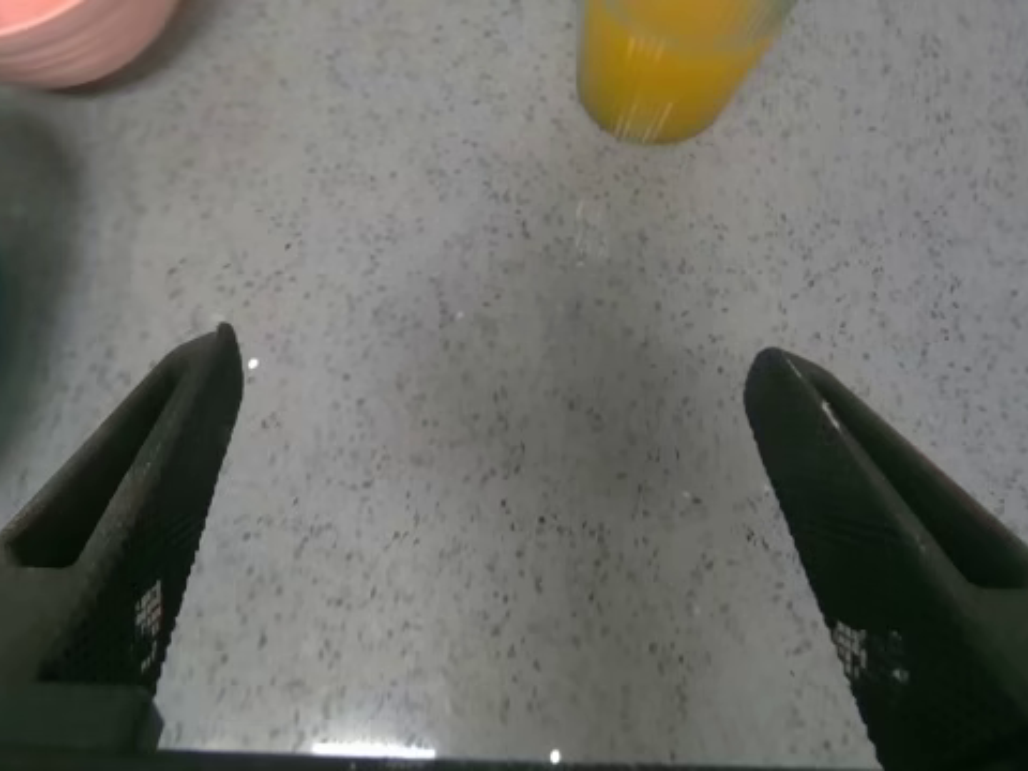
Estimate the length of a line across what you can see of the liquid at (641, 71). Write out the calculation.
Real span ≈ 6.8 cm
Endpoints: (579, 71), (748, 71)
Apparent span = 748 - 579 = 169 px
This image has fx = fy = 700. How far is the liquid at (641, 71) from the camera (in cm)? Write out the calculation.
Distance = focal length * real span / apparent span = 700 * 6.8 / 169 = 28.2 cm
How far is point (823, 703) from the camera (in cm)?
25.9
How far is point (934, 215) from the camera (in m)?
0.30
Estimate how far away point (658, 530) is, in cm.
27.7
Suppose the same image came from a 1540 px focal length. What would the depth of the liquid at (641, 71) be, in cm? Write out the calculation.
Distance = focal length * real span / apparent span = 1540 * 6.8 / 169 = 62.0 cm
